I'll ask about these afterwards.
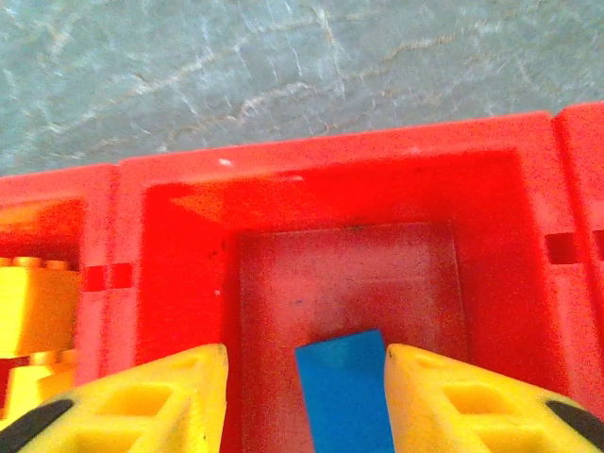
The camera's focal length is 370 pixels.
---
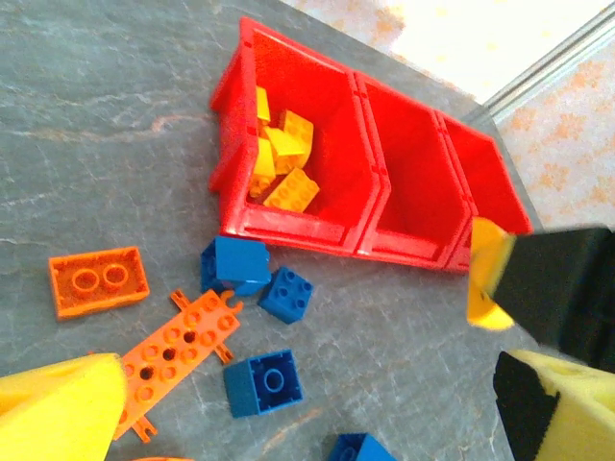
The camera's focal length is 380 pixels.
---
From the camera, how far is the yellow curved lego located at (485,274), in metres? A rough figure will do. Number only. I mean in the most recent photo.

0.20

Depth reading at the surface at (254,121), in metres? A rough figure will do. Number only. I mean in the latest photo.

0.26

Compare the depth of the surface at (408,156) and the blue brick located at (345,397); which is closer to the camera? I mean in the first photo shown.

surface at (408,156)

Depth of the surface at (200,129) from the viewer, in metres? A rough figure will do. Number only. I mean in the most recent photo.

0.34

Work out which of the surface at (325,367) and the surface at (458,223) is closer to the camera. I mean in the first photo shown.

surface at (325,367)

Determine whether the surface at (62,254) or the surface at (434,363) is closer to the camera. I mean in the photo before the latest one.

surface at (434,363)

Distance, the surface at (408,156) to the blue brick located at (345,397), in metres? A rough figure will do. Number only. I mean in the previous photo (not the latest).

0.08

